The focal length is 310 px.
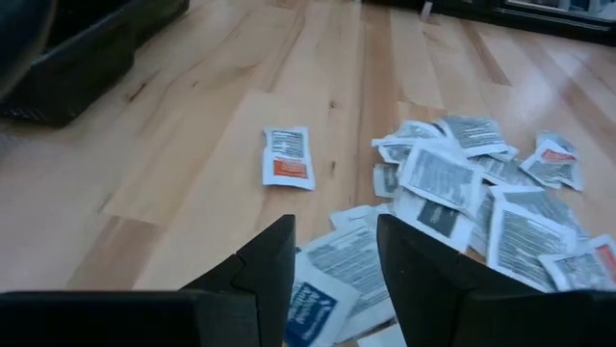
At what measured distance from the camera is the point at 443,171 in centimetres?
20.0

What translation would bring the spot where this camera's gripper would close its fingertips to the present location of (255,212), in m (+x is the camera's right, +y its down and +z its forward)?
(-0.041, 0.002, 0.069)

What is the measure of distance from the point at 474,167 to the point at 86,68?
0.864 feet

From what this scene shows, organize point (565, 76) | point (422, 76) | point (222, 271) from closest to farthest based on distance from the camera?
point (222, 271) → point (422, 76) → point (565, 76)

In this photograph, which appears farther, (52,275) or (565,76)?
(565,76)

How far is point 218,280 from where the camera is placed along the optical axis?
0.202 feet

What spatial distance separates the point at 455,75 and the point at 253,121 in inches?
9.39

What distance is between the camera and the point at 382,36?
1.295 feet

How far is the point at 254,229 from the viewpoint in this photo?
0.558 feet

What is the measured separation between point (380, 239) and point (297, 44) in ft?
0.973

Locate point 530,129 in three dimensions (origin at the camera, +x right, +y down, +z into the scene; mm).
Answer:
(200, -42, 280)

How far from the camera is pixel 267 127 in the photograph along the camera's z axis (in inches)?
9.24

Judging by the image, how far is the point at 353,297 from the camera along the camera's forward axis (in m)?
0.142

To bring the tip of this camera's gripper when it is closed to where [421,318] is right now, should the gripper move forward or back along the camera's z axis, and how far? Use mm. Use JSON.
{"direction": "back", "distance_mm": 35}

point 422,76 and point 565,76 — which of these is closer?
point 422,76

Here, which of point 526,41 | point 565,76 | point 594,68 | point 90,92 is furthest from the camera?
point 526,41

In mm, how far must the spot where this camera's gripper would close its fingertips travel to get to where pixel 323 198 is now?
83

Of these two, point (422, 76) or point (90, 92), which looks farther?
point (422, 76)

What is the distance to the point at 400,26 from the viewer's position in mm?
429

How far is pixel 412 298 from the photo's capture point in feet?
0.257

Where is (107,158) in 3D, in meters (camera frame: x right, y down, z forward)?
(-0.126, -0.011, 0.193)

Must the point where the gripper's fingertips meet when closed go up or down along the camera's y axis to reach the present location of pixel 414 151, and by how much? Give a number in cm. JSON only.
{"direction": "up", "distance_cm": 3.5}

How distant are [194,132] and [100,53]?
81 millimetres

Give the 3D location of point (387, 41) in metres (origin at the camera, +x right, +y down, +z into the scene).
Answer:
(0.096, -0.166, 0.384)

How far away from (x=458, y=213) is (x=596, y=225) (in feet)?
0.344

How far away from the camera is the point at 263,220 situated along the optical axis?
0.175m

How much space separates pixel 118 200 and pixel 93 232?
22mm
